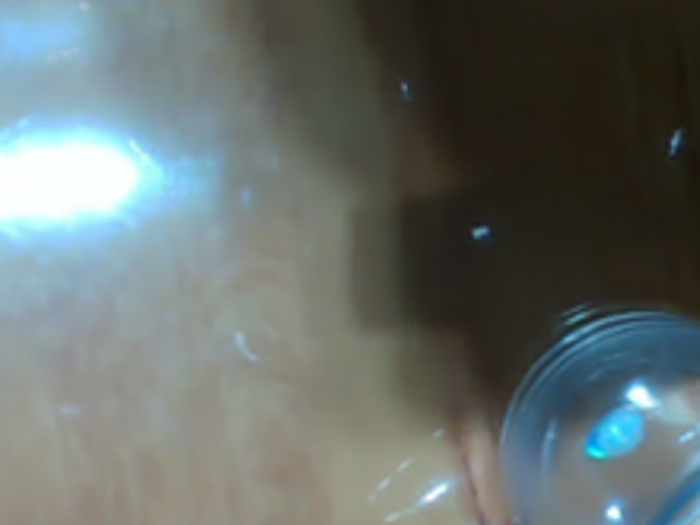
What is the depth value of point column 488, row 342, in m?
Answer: ~0.361 m.
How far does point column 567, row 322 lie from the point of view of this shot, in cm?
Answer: ~36.3 cm.
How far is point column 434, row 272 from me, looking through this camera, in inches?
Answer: ~14.1 in.
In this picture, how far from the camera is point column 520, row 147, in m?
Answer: ~0.354 m.
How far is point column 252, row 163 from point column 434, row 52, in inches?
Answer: ~2.0 in.
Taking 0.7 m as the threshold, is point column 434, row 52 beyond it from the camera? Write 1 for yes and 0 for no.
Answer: 0
